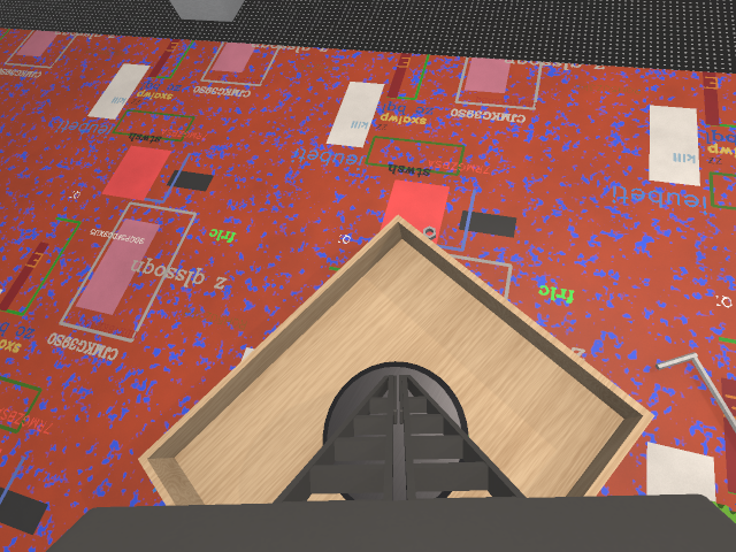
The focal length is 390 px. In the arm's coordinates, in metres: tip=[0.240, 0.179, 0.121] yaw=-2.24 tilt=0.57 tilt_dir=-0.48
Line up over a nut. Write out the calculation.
Nut: at (430, 230)
Where the gripper would land: (417, 404)
Gap right in the picture ≈ 0.014 m
Gap up in the picture ≈ 0.136 m
Picture right, in the arm's axes = (cos(yaw), sin(yaw)) = (cos(-2.24), sin(-2.24)) = (-0.620, -0.784)
Picture up, in the arm's axes = (-sin(yaw), cos(yaw)) = (0.784, -0.620)
Move = gap right × picture right + gap up × picture up = 0.014 × (-0.620, -0.784) + 0.136 × (0.784, -0.620) = (0.098, -0.095) m
New position = tip + move = (0.240, 0.179) + (0.098, -0.095) = (0.338, 0.084) m
Distance to move = √(0.098² + (-0.095)²) = 0.136 m
Lined up already (within 0.02 m)? 0.136 ≥ 0.02, so no
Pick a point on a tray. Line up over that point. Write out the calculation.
Tray: at (424, 324)
Where the gripper would land: (417, 404)
Gap right in the picture ≈ 0.005 m
Gap up in the picture ≈ 0.058 m
Picture right, in the arm's axes = (cos(yaw), sin(yaw)) = (cos(-2.24), sin(-2.24)) = (-0.620, -0.784)
Picture up, in the arm's axes = (-sin(yaw), cos(yaw)) = (0.784, -0.620)
Move = gap right × picture right + gap up × picture up = 0.005 × (-0.620, -0.784) + 0.058 × (0.784, -0.620) = (0.042, -0.040) m
New position = tip + move = (0.240, 0.179) + (0.042, -0.040) = (0.282, 0.139) m
Distance to move = √(0.042² + (-0.040)²) = 0.058 m
Lined up already (within 0.02 m)? 0.058 ≥ 0.02, so no
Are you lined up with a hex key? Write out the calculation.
Hex key: at (718, 399)
Where the gripper would land: (417, 404)
Gap right in the picture ≈ 0.184 m
Gap up in the picture ≈ 0.000 m
Picture right, in the arm's axes = (cos(yaw), sin(yaw)) = (cos(-2.24), sin(-2.24)) = (-0.620, -0.784)
Picture up, in the arm's axes = (-sin(yaw), cos(yaw)) = (0.784, -0.620)
Move = gap right × picture right + gap up × picture up = 0.184 × (-0.620, -0.784) + 0.000 × (0.784, -0.620) = (-0.114, -0.144) m
New position = tip + move = (0.240, 0.179) + (-0.114, -0.144) = (0.126, 0.035) m
Distance to move = √((-0.114)² + (-0.144)²) = 0.184 m
Lined up (within 0.02 m)? 0.184 ≥ 0.02, so no
